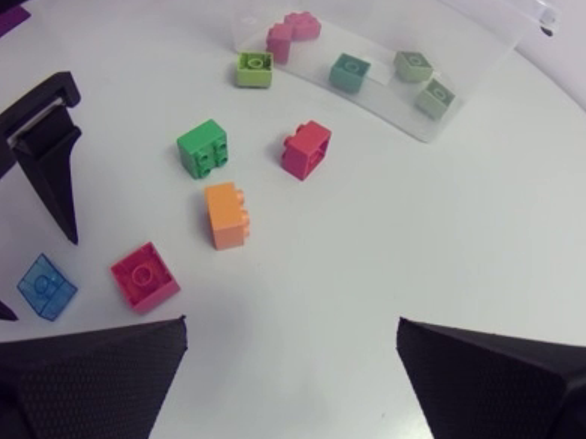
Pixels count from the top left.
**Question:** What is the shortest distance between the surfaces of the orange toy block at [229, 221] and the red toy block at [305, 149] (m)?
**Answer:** 0.049 m.

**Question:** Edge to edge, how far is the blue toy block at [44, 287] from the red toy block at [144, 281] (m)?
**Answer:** 0.033 m.

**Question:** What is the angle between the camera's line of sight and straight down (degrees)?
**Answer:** 29°.

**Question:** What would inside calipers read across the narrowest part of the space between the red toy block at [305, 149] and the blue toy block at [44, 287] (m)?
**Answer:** 0.173 m.

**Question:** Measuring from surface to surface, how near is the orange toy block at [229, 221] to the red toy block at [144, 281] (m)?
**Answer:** 0.034 m.

